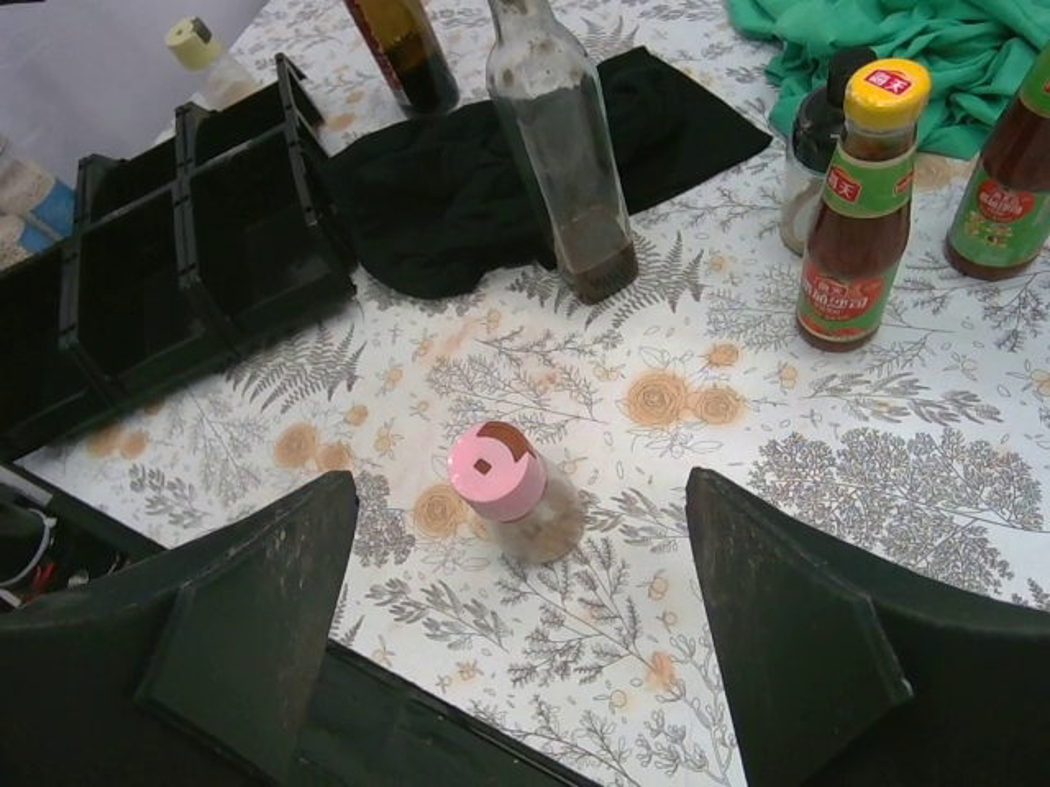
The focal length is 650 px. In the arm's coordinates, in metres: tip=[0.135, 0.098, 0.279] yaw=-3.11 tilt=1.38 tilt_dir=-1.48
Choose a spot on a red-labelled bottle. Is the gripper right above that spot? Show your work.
Red-labelled bottle: pixel (1001, 228)
Where the gripper would land: (660, 644)
Gap right in the image: about 0.230 m
Gap up in the image: about 0.217 m
Image right, in the arm's axes = (cos(yaw), sin(yaw)) = (cos(-3.11), sin(-3.11)) = (-1.000, -0.032)
Image up, in the arm's axes = (-sin(yaw), cos(yaw)) = (0.032, -1.000)
Move = gap right * image right + gap up * image up = 0.230 * (-1.000, -0.032) + 0.217 * (0.032, -1.000) = (-0.223, -0.224) m
Target = tip + move = (0.135, 0.098) + (-0.223, -0.224) = (-0.088, -0.126) m
Distance to move = sqrt((-0.223)^2 + (-0.224)^2) = 0.316 m
Lined up (within 0.02 m)? 0.316 >= 0.02, so no
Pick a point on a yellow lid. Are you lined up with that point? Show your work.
Yellow lid: pixel (888, 90)
Where the gripper would land: (660, 644)
Gap right in the image: about 0.140 m
Gap up in the image: about 0.194 m
Image right, in the arm's axes = (cos(yaw), sin(yaw)) = (cos(-3.11), sin(-3.11)) = (-1.000, -0.032)
Image up, in the arm's axes = (-sin(yaw), cos(yaw)) = (0.032, -1.000)
Move = gap right * image right + gap up * image up = 0.140 * (-1.000, -0.032) + 0.194 * (0.032, -1.000) = (-0.134, -0.198) m
Target = tip + move = (0.135, 0.098) + (-0.134, -0.198) = (0.001, -0.100) m
Distance to move = sqrt((-0.134)^2 + (-0.198)^2) = 0.239 m
Lined up (within 0.02 m)? 0.239 >= 0.02, so no
